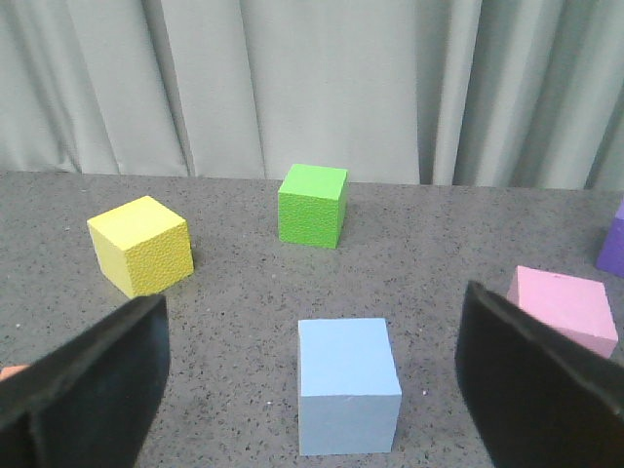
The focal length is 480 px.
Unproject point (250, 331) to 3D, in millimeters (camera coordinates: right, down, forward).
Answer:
(-52, 99, 395)

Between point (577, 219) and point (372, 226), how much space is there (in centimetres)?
23.3

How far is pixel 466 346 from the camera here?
102 mm

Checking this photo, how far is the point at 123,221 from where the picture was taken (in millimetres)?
419

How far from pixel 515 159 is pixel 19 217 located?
1.943 ft

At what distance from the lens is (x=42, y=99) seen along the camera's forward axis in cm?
57.3

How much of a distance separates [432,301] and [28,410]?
0.40 m

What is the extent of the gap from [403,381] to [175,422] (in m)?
0.17

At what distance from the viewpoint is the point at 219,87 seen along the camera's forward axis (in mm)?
534

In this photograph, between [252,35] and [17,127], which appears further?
[17,127]

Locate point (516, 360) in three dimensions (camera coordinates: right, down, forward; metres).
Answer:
(0.036, 0.026, 0.085)

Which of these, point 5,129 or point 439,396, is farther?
point 5,129

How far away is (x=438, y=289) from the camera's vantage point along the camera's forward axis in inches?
17.42

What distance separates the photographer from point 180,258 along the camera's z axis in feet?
1.43

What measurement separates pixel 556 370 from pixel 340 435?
25.2cm

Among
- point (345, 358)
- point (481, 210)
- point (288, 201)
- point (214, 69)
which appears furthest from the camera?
point (481, 210)

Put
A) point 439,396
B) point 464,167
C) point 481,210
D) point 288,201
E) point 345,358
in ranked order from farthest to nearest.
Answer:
point 464,167
point 481,210
point 288,201
point 439,396
point 345,358

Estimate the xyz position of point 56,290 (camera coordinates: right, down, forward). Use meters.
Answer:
(-0.231, 0.070, 0.433)

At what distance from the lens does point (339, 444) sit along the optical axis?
12.00 inches

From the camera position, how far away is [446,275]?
0.46 m

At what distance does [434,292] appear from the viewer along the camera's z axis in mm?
439

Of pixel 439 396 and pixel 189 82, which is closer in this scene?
pixel 439 396

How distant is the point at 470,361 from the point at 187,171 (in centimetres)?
55.0
